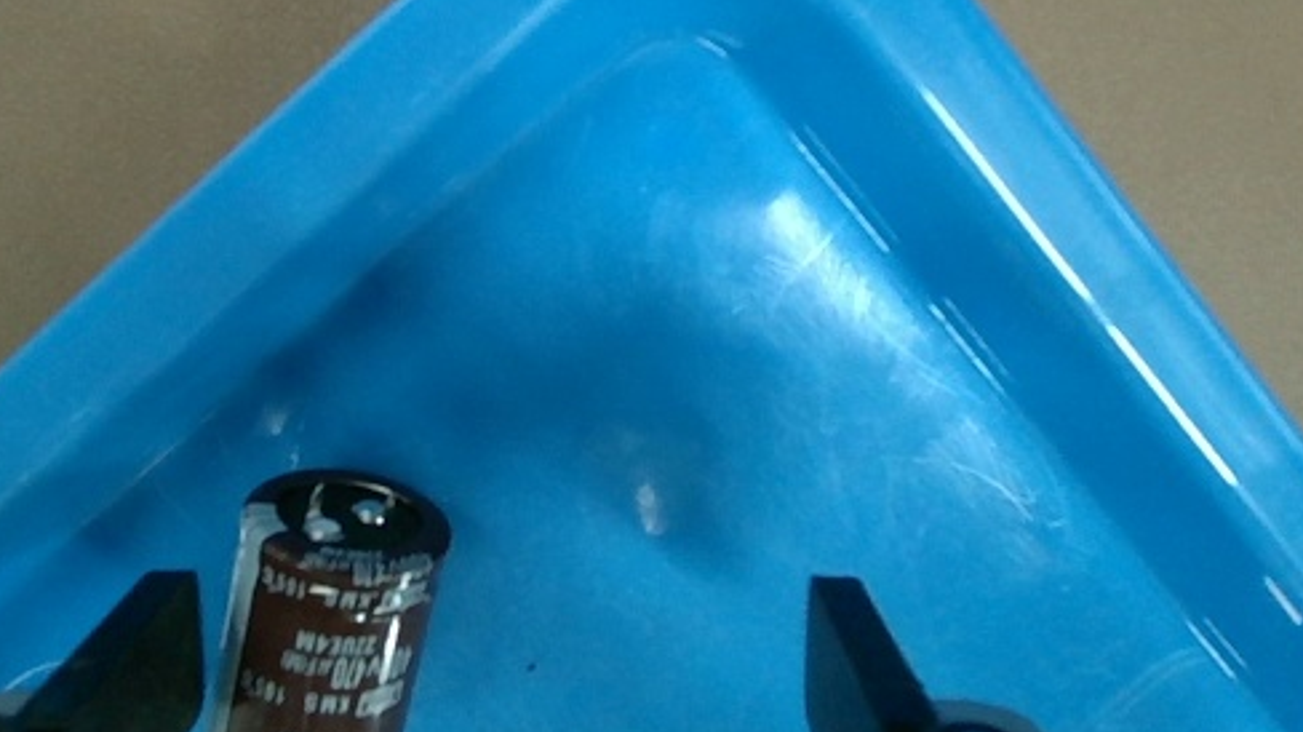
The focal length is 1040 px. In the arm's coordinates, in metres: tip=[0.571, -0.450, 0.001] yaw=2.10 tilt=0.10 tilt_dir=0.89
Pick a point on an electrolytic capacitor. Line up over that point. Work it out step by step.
Electrolytic capacitor: pixel (324, 658)
Going straight down, the gripper lands at: (505, 615)
Gap right in the picture ≈ -0.024 m
Gap up in the picture ≈ 0.011 m, ignoring height (the point only appears below the landing spot because of the viewpoint)
Picture right, in the arm's axes = (cos(yaw), sin(yaw)) = (cos(2.10), sin(2.10)) = (-0.505, 0.863)
Picture up, in the arm's axes = (-sin(yaw), cos(yaw)) = (-0.863, -0.505)
Move = gap right × picture right + gap up × picture up = -0.024 × (-0.505, 0.863) + 0.011 × (-0.863, -0.505) = (0.003, -0.026) m
Goal = tip + move = (0.571, -0.450) + (0.003, -0.026) = (0.574, -0.476) m
Length of the move = √(0.003² + (-0.026)²) = 0.026 m
Lined up already (within 0.02 m)? 0.026 ≥ 0.02, so no
